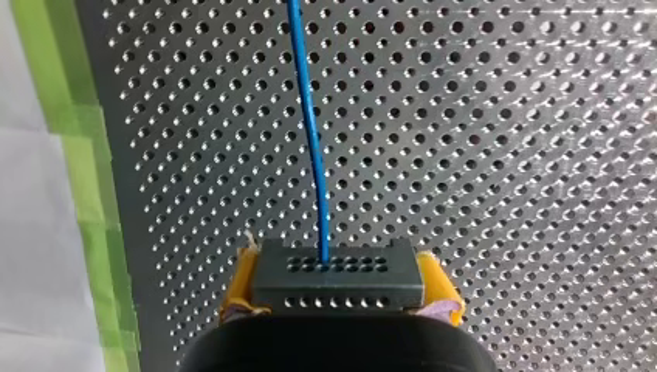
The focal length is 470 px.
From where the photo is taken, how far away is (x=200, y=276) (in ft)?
1.434

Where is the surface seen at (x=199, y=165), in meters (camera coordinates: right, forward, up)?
(-0.109, 0.387, 0.028)

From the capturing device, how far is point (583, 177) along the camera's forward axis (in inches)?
14.09

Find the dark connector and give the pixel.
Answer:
(338, 273)

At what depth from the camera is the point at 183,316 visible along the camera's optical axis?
46.1cm

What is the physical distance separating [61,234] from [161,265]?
0.097 metres

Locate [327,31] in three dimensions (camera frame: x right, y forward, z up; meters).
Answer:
(-0.002, 0.331, 0.119)

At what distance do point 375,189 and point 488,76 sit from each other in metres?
0.120

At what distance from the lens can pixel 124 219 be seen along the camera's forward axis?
1.373 feet

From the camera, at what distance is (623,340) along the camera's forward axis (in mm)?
419

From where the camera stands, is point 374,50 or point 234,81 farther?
point 234,81

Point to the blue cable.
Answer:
(310, 132)

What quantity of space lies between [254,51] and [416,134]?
0.135 metres

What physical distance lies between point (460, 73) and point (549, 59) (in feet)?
0.195

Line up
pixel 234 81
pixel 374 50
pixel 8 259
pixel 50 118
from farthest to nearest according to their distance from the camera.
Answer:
pixel 8 259
pixel 50 118
pixel 234 81
pixel 374 50

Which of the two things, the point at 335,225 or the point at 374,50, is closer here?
the point at 374,50

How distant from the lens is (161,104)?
0.369 m

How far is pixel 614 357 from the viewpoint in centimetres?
42.8

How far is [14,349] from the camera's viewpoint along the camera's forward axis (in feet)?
1.716
